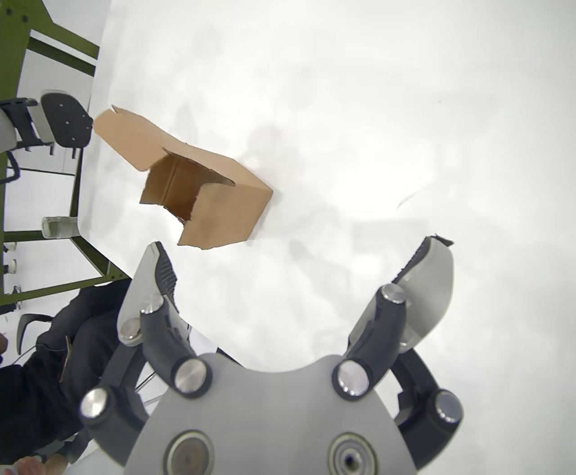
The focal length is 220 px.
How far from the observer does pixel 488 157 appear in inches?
7.23

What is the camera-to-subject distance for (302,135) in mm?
260

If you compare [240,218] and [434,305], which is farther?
[240,218]

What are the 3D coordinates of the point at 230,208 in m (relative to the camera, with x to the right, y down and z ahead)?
(-0.050, -0.025, 0.225)

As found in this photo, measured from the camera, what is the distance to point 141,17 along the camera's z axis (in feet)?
1.193

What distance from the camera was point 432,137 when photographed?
202mm

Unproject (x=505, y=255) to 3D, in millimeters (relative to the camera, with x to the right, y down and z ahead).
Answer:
(209, 21, 185)

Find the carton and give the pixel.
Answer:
[198, 188]

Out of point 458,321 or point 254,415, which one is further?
point 458,321

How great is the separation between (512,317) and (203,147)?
419 mm

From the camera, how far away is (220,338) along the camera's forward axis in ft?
1.152

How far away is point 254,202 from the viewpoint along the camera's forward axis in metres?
0.258

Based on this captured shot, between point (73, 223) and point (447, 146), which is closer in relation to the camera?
point (447, 146)

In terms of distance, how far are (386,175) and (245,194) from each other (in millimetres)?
151

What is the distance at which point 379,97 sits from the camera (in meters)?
0.218

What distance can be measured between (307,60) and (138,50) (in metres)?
0.340

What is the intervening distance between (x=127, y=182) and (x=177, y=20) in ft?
0.961

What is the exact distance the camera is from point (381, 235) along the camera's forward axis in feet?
0.762
